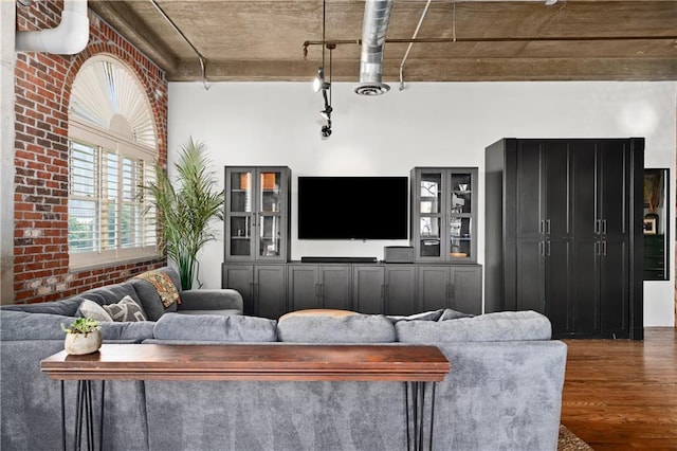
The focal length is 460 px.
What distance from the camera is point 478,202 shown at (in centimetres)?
591

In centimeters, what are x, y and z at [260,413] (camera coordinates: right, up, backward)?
(-37, -90, -218)

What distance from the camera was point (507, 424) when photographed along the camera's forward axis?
2.23 m

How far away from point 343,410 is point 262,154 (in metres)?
4.30

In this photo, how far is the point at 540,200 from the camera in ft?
17.0

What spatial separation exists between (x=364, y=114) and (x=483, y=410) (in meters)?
4.39

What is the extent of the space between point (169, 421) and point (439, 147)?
473cm

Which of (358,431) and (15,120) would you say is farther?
(15,120)

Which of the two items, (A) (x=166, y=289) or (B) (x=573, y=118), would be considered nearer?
(A) (x=166, y=289)

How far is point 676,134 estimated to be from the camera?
19.0 ft

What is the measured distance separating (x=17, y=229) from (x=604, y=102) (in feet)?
21.3

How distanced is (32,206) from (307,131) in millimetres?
3359

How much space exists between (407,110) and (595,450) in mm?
4330

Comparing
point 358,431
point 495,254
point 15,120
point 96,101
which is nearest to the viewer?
point 358,431

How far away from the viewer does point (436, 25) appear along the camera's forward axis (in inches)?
187

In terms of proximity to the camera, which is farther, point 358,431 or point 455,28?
point 455,28

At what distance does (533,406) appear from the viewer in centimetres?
223

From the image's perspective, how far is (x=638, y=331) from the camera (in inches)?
204

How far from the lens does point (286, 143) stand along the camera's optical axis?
5945mm

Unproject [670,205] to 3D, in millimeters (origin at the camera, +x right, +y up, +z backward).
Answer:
(4210, 248, -5793)

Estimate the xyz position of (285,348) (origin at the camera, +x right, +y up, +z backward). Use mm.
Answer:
(-257, -592, -2191)

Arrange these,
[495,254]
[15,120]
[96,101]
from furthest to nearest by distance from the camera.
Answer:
[495,254]
[96,101]
[15,120]

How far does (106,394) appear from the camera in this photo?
219 cm
